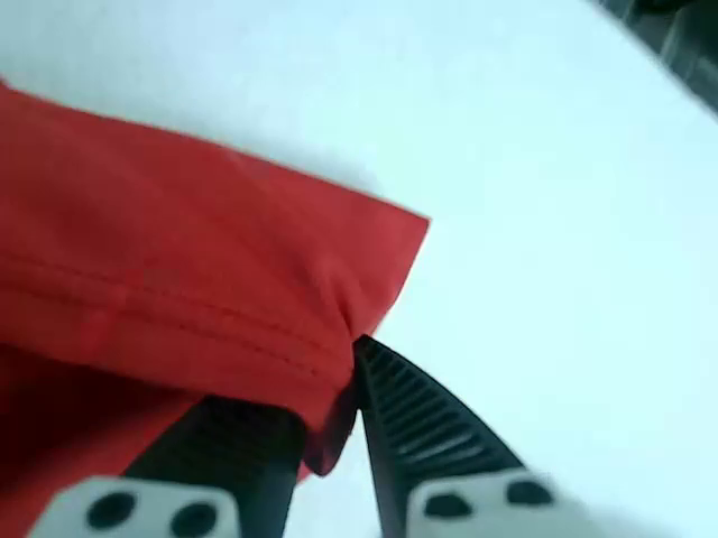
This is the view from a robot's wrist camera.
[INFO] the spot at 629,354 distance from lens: 20.1 centimeters.
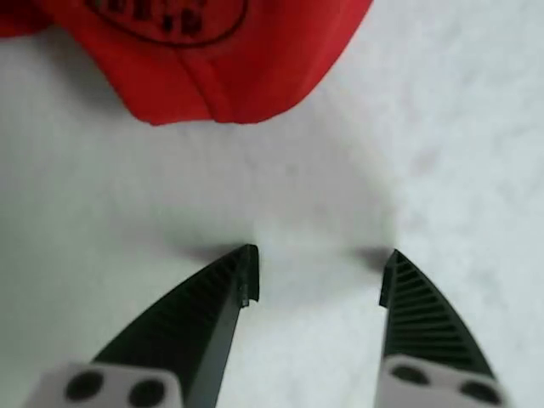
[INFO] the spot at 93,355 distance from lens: 12.4 centimeters.
